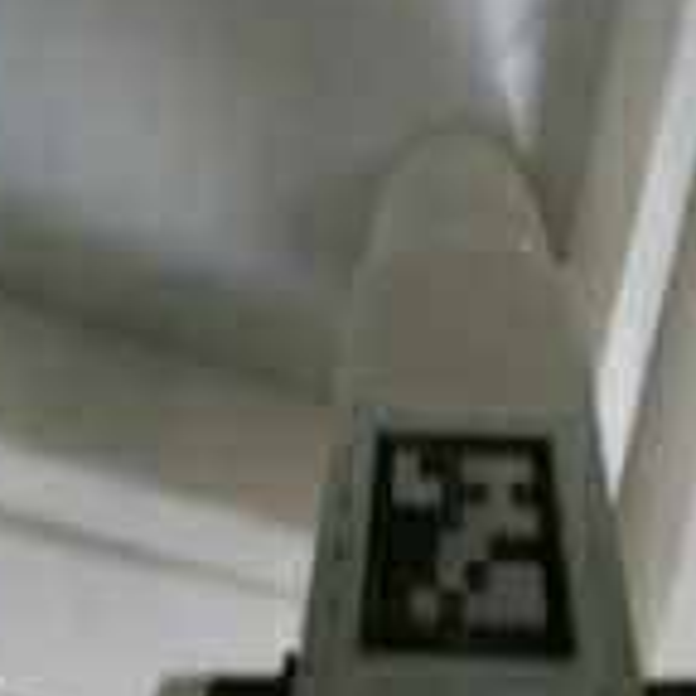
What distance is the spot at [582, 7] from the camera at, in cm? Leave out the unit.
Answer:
12.4
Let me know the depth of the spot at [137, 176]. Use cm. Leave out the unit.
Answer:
13.6
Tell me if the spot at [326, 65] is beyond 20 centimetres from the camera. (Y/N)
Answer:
N
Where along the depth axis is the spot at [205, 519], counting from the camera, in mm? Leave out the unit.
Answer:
125
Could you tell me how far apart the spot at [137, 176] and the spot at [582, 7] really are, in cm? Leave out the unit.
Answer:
7.8
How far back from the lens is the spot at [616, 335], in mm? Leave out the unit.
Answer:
122
